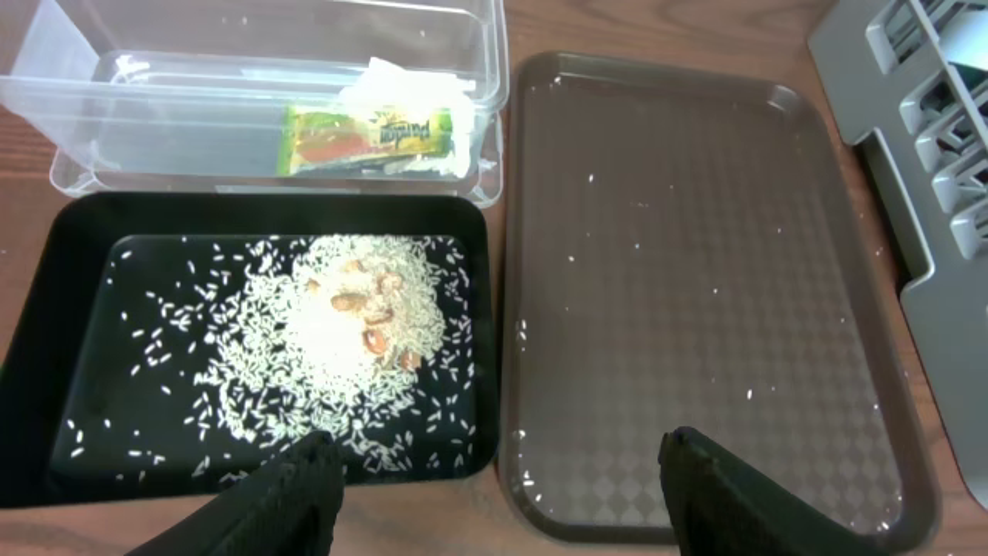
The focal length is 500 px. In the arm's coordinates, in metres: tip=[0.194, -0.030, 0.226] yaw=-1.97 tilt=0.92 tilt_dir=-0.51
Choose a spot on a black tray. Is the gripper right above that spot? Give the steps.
Black tray: at (67, 380)
Going straight down, the gripper lands at: (439, 502)
Offset right in the picture ≈ -0.229 m
Offset up in the picture ≈ 0.064 m
Picture right, in the arm's axes = (cos(yaw), sin(yaw)) = (cos(-1.97), sin(-1.97)) = (-0.389, -0.921)
Picture up, in the arm's axes = (-sin(yaw), cos(yaw)) = (0.921, -0.389)
Move = offset right × picture right + offset up × picture up = -0.229 × (-0.389, -0.921) + 0.064 × (0.921, -0.389) = (0.148, 0.186) m
New position = tip + move = (0.194, -0.030) + (0.148, 0.186) = (0.342, 0.156) m
Distance to move = √(0.148² + 0.186²) = 0.238 m
Lined up (within 0.02 m)? 0.238 ≥ 0.02, so no
